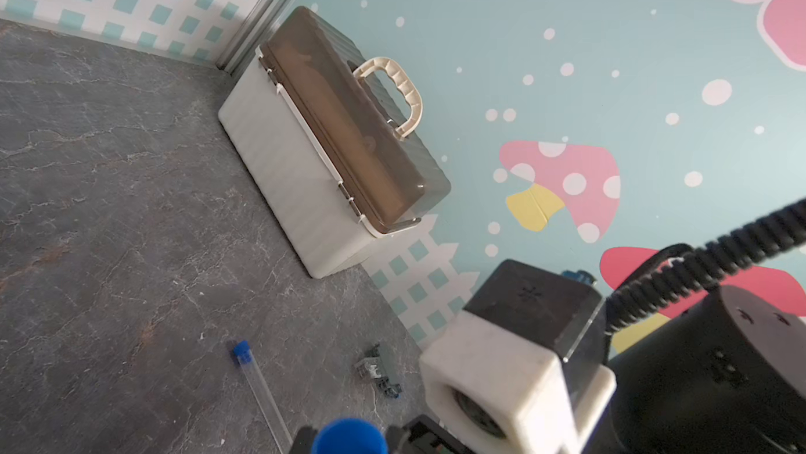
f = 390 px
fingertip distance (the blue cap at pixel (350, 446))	2 cm
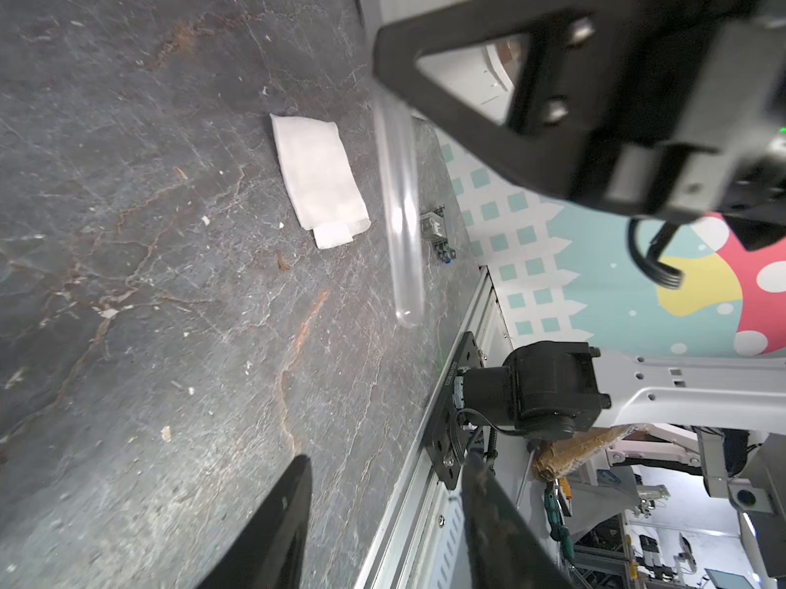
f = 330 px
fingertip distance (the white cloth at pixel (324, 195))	20 cm
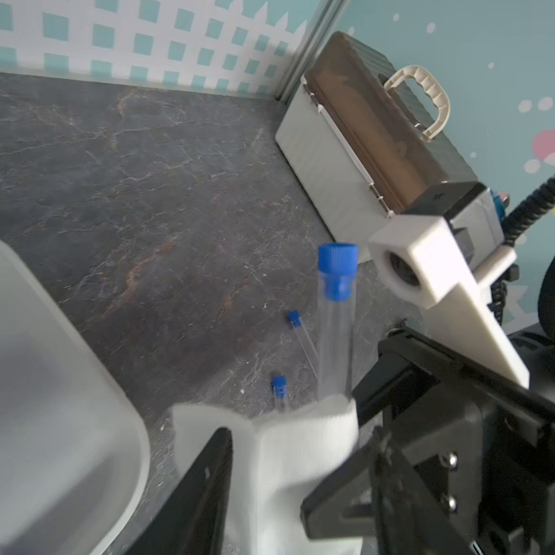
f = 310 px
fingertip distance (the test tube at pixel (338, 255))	6 cm
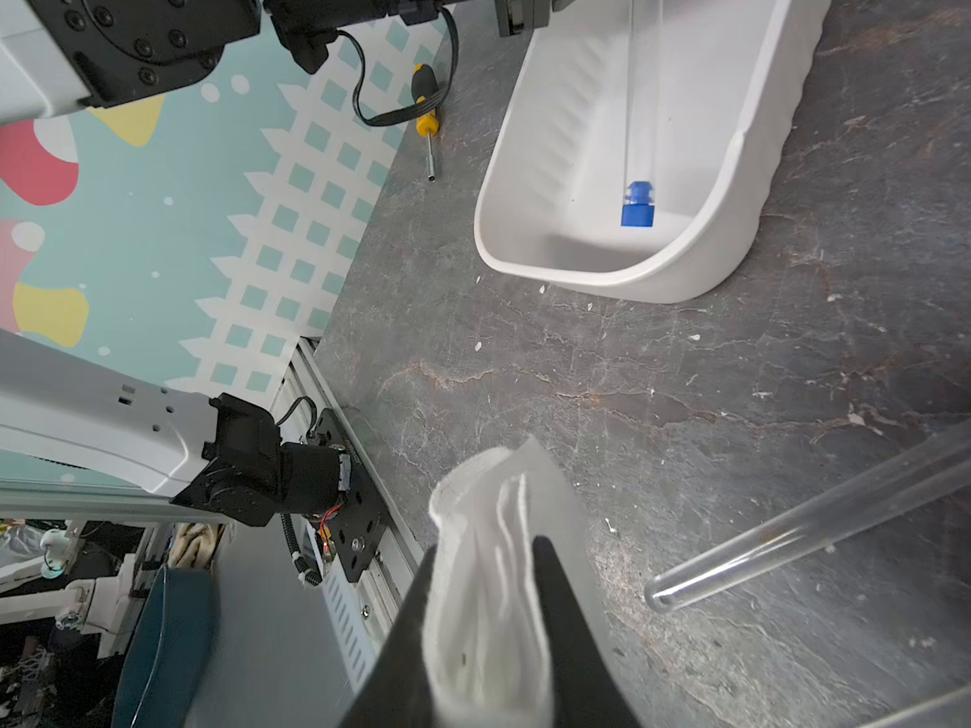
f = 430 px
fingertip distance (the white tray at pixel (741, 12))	32 cm
